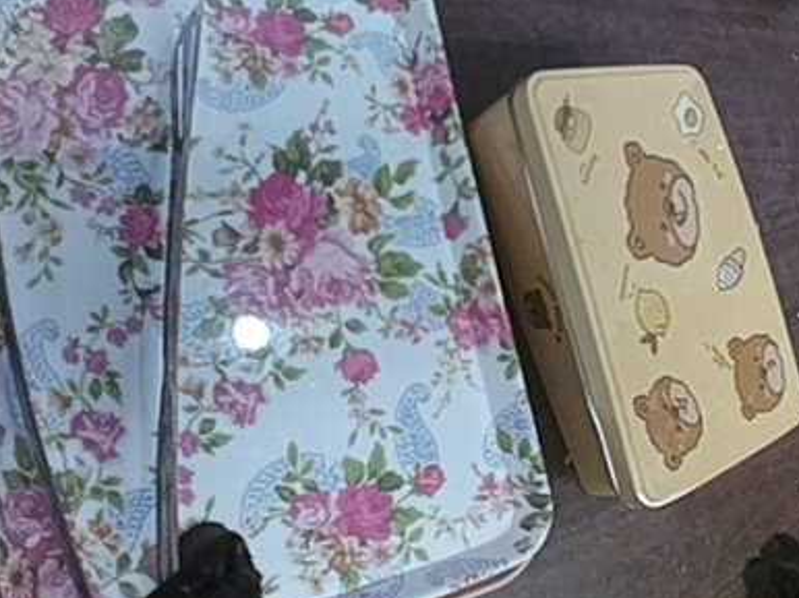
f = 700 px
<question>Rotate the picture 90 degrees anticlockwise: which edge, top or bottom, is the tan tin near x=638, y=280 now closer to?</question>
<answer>Top</answer>
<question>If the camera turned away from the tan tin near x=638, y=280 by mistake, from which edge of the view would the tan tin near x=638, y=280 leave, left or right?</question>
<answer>Right</answer>
